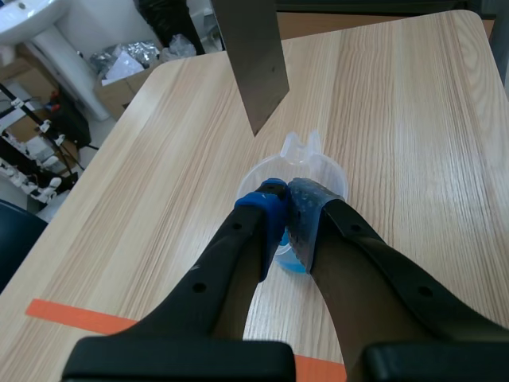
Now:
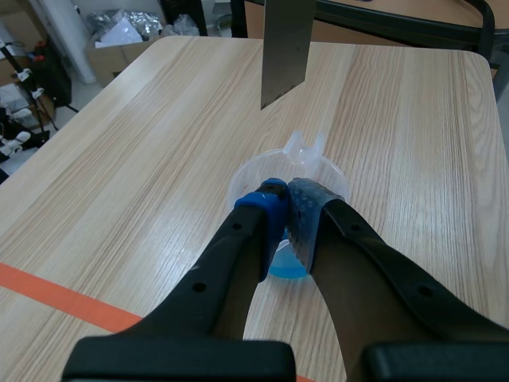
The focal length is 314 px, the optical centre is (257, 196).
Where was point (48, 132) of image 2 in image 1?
[76, 173]
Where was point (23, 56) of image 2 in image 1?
[41, 108]
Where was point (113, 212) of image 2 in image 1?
[141, 239]
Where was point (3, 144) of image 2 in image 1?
[39, 193]
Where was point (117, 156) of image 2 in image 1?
[136, 187]
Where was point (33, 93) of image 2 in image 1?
[56, 141]
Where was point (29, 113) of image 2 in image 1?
[56, 160]
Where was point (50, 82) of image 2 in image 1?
[69, 127]
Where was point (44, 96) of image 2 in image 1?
[66, 141]
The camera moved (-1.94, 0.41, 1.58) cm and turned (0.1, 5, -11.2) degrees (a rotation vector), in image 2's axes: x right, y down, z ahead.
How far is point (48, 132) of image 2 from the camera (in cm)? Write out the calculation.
In image 1: (76, 173)
Lens distortion: small
With the camera's turn undone = (76, 173) rotated by (-0.1, -5, 11.2) degrees = (46, 133)
Disparity in x = 46 − 48 = -2 px, too small to triangulate
Estimated depth ≈ 171.9 cm
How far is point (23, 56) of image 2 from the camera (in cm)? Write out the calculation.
In image 1: (41, 108)
Lens distortion: small
With the camera's turn undone = (41, 108) rotated by (-0.1, -5, 11.2) degrees = (22, 57)
Disparity in x = 22 − 23 = -1 px, too small to triangulate
Estimated depth ≈ 191.0 cm
